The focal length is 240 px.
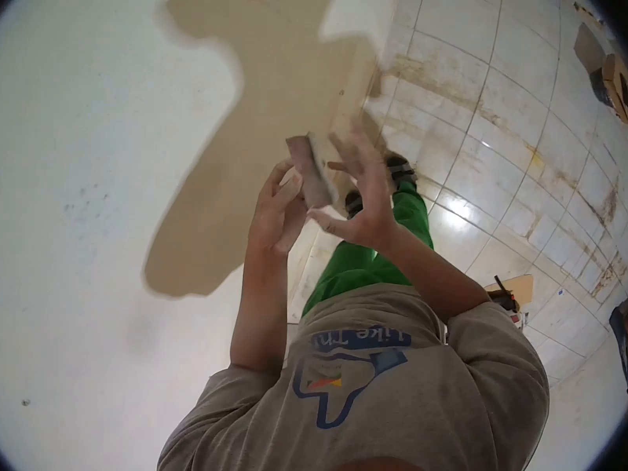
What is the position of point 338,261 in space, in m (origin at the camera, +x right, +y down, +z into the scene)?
(0.081, 0.087, 0.793)

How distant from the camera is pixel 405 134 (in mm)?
1004

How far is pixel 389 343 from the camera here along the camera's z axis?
0.330m

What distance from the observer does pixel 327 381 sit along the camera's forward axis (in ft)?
0.850

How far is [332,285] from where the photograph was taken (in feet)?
1.976

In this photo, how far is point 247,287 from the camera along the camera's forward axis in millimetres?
360

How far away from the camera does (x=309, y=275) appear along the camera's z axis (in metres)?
1.603

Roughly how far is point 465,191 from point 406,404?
113.6 cm

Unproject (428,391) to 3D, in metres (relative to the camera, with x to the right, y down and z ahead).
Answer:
(0.117, 0.156, 0.186)

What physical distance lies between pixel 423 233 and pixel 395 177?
18.21 inches

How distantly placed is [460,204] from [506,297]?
2.490 ft

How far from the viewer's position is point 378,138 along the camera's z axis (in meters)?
1.064

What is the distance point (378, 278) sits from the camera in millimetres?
545

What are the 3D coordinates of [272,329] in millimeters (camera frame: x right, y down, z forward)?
(-68, 156, 373)

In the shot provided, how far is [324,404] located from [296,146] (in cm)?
31.7

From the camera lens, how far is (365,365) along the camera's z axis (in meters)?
0.293

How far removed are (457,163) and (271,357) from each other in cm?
111.0

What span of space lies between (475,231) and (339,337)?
3.653ft
